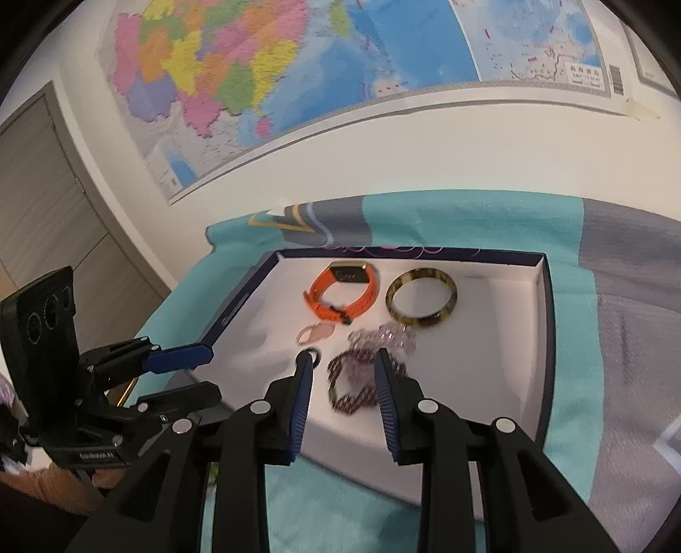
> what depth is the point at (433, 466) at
Approximately 5.3 centimetres.
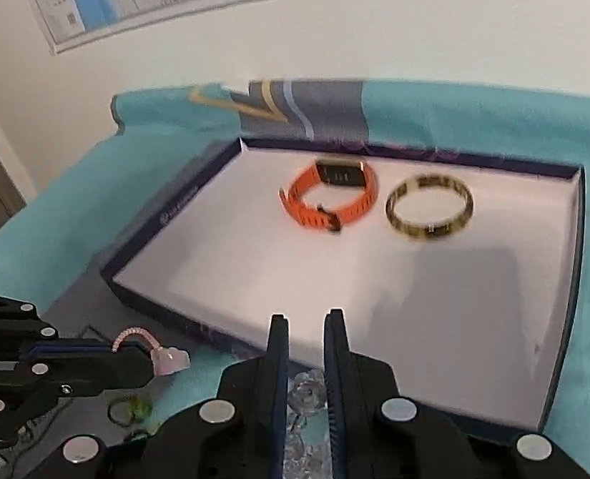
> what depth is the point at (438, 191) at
Approximately 30.9 centimetres.
